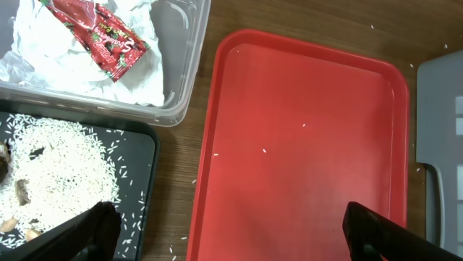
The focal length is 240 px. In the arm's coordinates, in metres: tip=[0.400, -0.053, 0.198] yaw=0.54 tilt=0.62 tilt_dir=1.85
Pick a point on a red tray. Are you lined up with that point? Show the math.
Red tray: at (304, 146)
Where the gripper would land, going straight down: (201, 181)
Error right in the picture ≈ 0.140 m
Error up in the picture ≈ 0.047 m
Picture right, in the arm's axes = (cos(yaw), sin(yaw)) = (cos(0.54), sin(0.54)) = (0.858, 0.514)
Picture up, in the arm's axes = (-sin(yaw), cos(yaw)) = (-0.514, 0.858)
Move = error right × picture right + error up × picture up = 0.140 × (0.858, 0.514) + 0.047 × (-0.514, 0.858) = (0.096, 0.112) m
New position = tip + move = (0.400, -0.053) + (0.096, 0.112) = (0.496, 0.059) m
Length of the move = √(0.096² + 0.112²) = 0.148 m
Lined up (within 0.02 m)? 0.148 ≥ 0.02, so no
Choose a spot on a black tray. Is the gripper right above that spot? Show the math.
Black tray: at (141, 189)
Where the gripper would land, going straight down: (201, 181)
Error right in the picture ≈ -0.072 m
Error up in the picture ≈ -0.011 m
Picture right, in the arm's axes = (cos(yaw), sin(yaw)) = (cos(0.54), sin(0.54)) = (0.858, 0.514)
Picture up, in the arm's axes = (-sin(yaw), cos(yaw)) = (-0.514, 0.858)
Move = error right × picture right + error up × picture up = -0.072 × (0.858, 0.514) + (-0.011) × (-0.514, 0.858) = (-0.056, -0.046) m
New position = tip + move = (0.400, -0.053) + (-0.056, -0.046) = (0.344, -0.099) m
Length of the move = √((-0.056)² + (-0.046)²) = 0.072 m
Lined up (within 0.02 m)? 0.072 ≥ 0.02, so no
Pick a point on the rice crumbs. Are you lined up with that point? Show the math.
Rice crumbs: at (61, 163)
Where the gripper would land, going straight down: (201, 181)
Error right in the picture ≈ -0.160 m
Error up in the picture ≈ 0.019 m
Picture right, in the arm's axes = (cos(yaw), sin(yaw)) = (cos(0.54), sin(0.54)) = (0.858, 0.514)
Picture up, in the arm's axes = (-sin(yaw), cos(yaw)) = (-0.514, 0.858)
Move = error right × picture right + error up × picture up = -0.160 × (0.858, 0.514) + 0.019 × (-0.514, 0.858) = (-0.147, -0.066) m
New position = tip + move = (0.400, -0.053) + (-0.147, -0.066) = (0.253, -0.119) m
Length of the move = √((-0.147)² + (-0.066)²) = 0.161 m
Lined up (within 0.02 m)? 0.161 ≥ 0.02, so no
